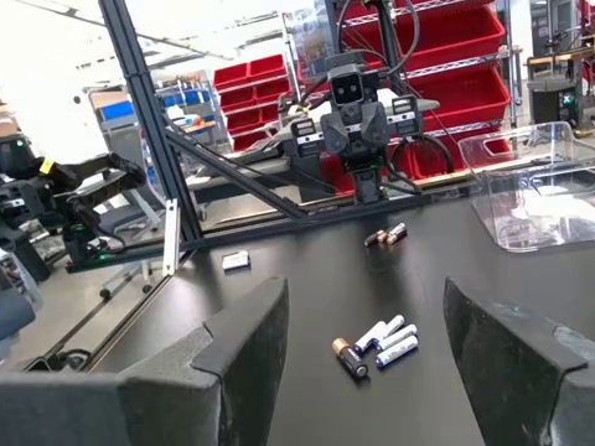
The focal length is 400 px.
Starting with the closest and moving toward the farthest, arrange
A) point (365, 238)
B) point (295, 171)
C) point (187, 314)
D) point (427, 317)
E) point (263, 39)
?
point (427, 317) → point (187, 314) → point (365, 238) → point (295, 171) → point (263, 39)

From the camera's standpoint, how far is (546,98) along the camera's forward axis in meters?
3.24

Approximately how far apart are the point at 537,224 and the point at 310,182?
0.59 m

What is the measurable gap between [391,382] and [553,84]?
3.86 meters

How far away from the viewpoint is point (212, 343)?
0.223ft

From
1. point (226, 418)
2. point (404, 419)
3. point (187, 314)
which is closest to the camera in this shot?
point (226, 418)

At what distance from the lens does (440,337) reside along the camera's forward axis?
1.173 feet

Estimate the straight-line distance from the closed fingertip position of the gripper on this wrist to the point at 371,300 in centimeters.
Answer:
35.2

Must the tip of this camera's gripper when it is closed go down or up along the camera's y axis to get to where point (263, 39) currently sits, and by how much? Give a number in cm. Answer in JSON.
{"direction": "up", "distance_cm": 168.2}

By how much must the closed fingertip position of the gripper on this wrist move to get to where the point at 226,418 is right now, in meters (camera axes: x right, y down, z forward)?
(-0.029, 0.010, -0.047)

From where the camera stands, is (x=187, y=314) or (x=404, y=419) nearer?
(x=404, y=419)

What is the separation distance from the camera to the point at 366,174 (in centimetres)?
71.3

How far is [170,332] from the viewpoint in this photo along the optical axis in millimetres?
496

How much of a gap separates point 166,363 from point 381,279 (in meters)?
0.45

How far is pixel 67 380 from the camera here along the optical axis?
0.120ft

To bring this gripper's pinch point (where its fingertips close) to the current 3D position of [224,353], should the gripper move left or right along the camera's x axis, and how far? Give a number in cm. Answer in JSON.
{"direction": "left", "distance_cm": 3.0}

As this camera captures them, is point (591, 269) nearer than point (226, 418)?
No

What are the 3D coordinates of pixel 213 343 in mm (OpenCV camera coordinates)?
(-14, 20, 68)

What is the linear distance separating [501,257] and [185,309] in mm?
408

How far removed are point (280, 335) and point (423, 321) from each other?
327 mm

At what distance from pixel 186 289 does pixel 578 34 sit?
419.6 centimetres

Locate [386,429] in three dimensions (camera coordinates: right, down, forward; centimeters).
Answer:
(6.4, 14.9, 28.2)

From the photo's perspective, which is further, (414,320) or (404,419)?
(414,320)

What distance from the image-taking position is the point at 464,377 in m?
0.09

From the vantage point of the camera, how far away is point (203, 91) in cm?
378.1

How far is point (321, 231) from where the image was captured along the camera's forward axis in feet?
2.27

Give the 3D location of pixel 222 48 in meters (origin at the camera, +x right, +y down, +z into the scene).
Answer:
(-0.667, -1.569, 3.685)
